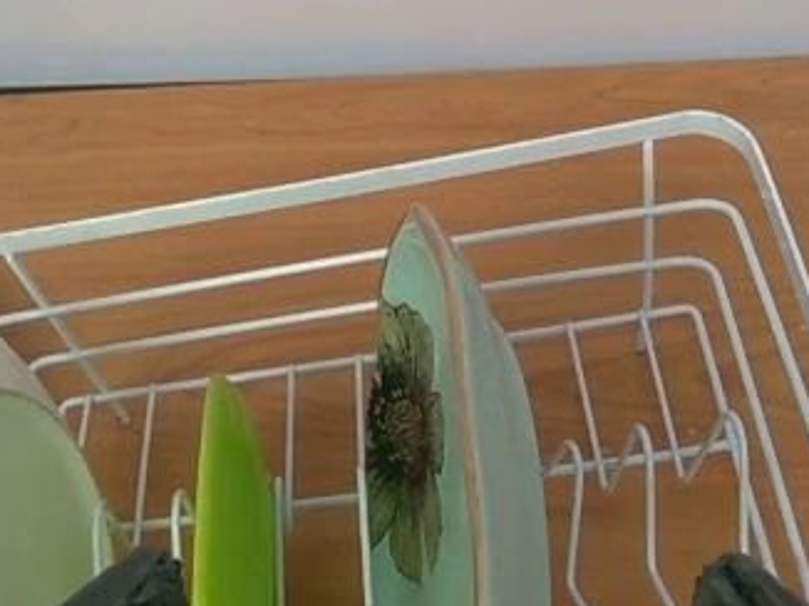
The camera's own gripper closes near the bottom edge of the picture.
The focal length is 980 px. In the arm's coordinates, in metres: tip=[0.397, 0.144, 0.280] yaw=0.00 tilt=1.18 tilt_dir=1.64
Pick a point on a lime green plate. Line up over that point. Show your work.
Lime green plate: at (234, 537)
Where the gripper would land: below the image
Gap right in the image ≈ -0.077 m
Gap up in the image ≈ 0.069 m
Image right, in the arm's axes = (cos(yaw), sin(yaw)) = (cos(0.00), sin(0.00)) = (1.000, 0.000)
Image up, in the arm's axes = (-sin(yaw), cos(yaw)) = (0.000, 1.000)
Move = gap right * image right + gap up * image up = -0.077 * (1.000, 0.000) + 0.069 * (0.000, 1.000) = (-0.077, 0.069) m
Goal = tip + move = (0.397, 0.144) + (-0.077, 0.069) = (0.320, 0.213) m
Length of the move = sqrt((-0.077)^2 + 0.069^2) = 0.103 m
Lined up before the move (within 0.02 m)? 0.103 >= 0.02, so no
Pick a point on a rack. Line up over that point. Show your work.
Rack: at (653, 296)
Where the gripper would land: below the image
Gap right in the image ≈ 0.054 m
Gap up in the image ≈ 0.224 m
Image right, in the arm's axes = (cos(yaw), sin(yaw)) = (cos(0.00), sin(0.00)) = (1.000, 0.000)
Image up, in the arm's axes = (-sin(yaw), cos(yaw)) = (0.000, 1.000)
Move = gap right * image right + gap up * image up = 0.054 * (1.000, 0.000) + 0.224 * (0.000, 1.000) = (0.054, 0.224) m
Goal = tip + move = (0.397, 0.144) + (0.054, 0.224) = (0.451, 0.368) m
Length of the move = sqrt(0.054^2 + 0.224^2) = 0.230 m
Lined up before the move (within 0.02 m)? 0.230 >= 0.02, so no
